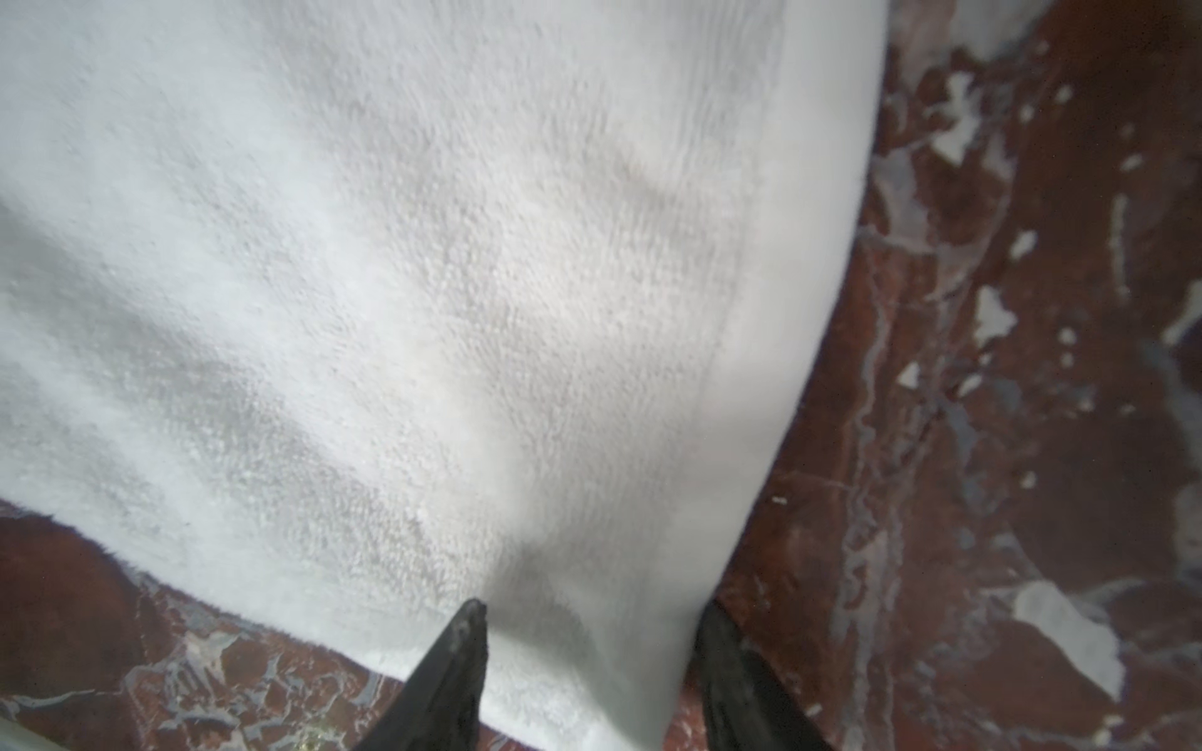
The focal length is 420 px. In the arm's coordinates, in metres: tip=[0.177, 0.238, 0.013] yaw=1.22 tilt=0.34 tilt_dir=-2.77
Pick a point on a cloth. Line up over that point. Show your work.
Cloth: pixel (423, 264)
Going straight down, the gripper lands at: (582, 617)
Error right in the image ≈ -0.031 m
Error up in the image ≈ 0.072 m
Image right, in the arm's axes = (cos(yaw), sin(yaw)) = (cos(1.22), sin(1.22)) = (0.344, 0.939)
Image up, in the arm's axes = (-sin(yaw), cos(yaw)) = (-0.939, 0.344)
Move = error right * image right + error up * image up = -0.031 * (0.344, 0.939) + 0.072 * (-0.939, 0.344) = (-0.078, -0.004) m
Goal = tip + move = (0.177, 0.238) + (-0.078, -0.004) = (0.099, 0.234) m
Length of the move = sqrt((-0.078)^2 + (-0.004)^2) = 0.078 m
Already lined up (within 0.02 m)? 0.078 >= 0.02, so no
